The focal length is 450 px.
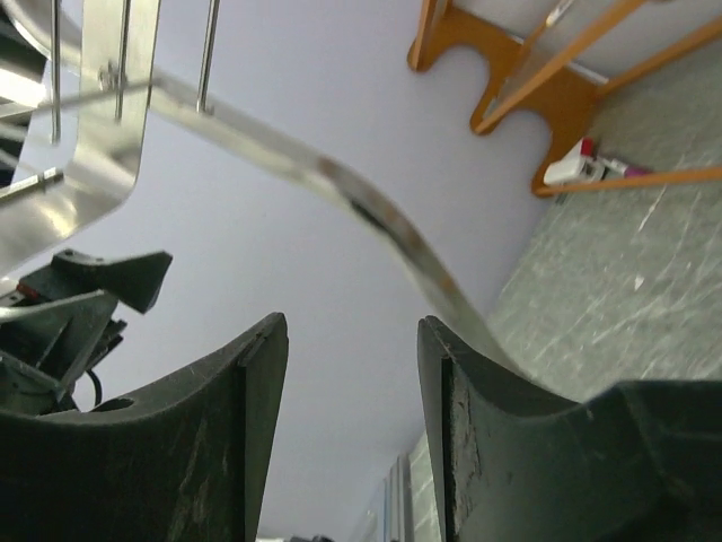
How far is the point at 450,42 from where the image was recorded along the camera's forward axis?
26.98 inches

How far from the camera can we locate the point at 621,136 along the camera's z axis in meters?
0.559

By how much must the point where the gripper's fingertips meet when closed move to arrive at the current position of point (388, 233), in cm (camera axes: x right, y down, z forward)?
(1.1, -3.1, 3.9)

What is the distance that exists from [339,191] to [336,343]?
63.5 centimetres

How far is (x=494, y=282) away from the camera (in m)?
0.760

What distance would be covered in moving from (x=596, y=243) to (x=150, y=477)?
20.90 inches

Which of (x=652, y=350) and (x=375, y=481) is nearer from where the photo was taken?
(x=652, y=350)

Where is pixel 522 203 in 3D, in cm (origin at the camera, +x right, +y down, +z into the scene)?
(25.5, -10.6, 73.5)

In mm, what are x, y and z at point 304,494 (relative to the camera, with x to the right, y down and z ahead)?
(-127, 437, 853)

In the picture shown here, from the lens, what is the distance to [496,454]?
0.196 ft

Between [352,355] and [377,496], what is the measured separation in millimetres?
289

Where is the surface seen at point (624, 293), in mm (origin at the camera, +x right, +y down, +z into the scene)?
(237, 23, 409)

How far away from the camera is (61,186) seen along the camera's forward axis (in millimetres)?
181

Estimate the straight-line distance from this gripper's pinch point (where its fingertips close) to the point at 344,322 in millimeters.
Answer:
645

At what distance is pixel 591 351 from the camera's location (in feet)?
1.365

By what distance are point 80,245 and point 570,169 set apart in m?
0.818

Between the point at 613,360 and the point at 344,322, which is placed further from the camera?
the point at 344,322

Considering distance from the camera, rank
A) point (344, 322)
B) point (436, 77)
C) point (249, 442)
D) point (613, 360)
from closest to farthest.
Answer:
1. point (249, 442)
2. point (613, 360)
3. point (436, 77)
4. point (344, 322)

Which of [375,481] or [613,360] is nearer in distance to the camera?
[613,360]

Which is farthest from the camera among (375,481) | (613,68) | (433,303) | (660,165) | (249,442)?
(375,481)

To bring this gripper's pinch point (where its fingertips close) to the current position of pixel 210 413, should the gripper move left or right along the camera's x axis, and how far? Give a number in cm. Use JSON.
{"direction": "left", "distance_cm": 2.4}

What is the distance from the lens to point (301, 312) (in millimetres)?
790

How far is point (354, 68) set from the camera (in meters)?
0.715

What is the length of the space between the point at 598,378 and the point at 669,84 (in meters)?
0.356

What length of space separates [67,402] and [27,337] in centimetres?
15.0

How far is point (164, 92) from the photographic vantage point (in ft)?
0.581

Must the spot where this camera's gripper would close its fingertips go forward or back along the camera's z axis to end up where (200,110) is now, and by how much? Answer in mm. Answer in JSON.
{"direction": "forward", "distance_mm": 27}
